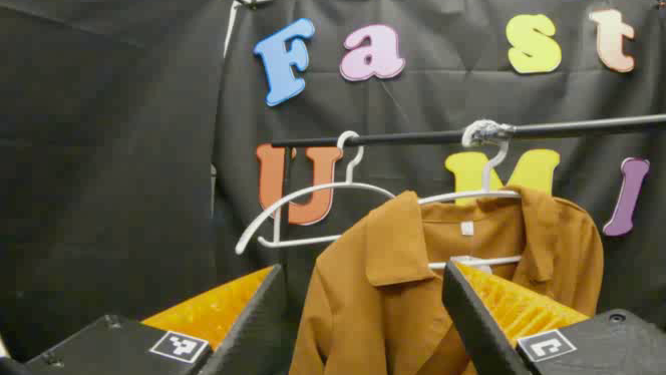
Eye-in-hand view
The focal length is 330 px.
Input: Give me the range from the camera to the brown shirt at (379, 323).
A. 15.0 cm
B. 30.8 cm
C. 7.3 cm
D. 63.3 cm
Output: B
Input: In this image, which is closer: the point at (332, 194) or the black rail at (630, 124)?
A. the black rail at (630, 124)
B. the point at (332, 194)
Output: A
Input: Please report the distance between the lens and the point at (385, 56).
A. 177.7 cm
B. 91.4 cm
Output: B
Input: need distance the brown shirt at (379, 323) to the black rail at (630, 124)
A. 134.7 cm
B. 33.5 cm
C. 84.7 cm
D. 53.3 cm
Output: B
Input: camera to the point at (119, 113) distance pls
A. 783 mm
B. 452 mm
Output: A
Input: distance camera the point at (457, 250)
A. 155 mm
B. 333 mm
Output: B
